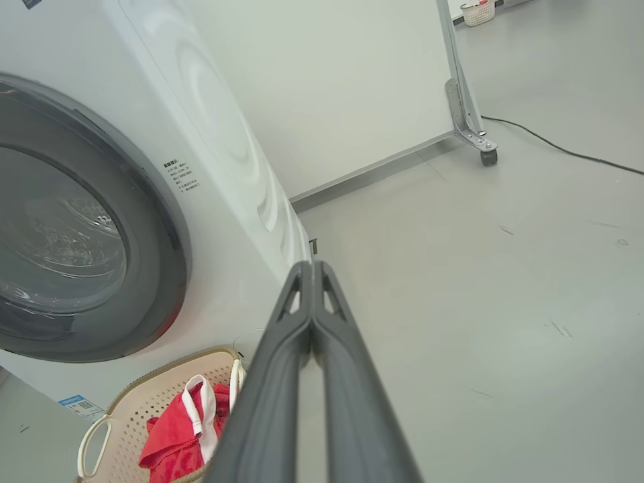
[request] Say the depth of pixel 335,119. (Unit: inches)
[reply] The camera is 42.7 in from pixel 335,119.
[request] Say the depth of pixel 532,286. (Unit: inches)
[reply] The camera is 23.6 in from pixel 532,286.
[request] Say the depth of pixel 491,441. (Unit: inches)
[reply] The camera is 16.8 in from pixel 491,441.
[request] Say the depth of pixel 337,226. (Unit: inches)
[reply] The camera is 42.0 in from pixel 337,226.
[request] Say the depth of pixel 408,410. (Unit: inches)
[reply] The camera is 19.8 in from pixel 408,410.
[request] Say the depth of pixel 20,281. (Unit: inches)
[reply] The camera is 20.9 in from pixel 20,281.
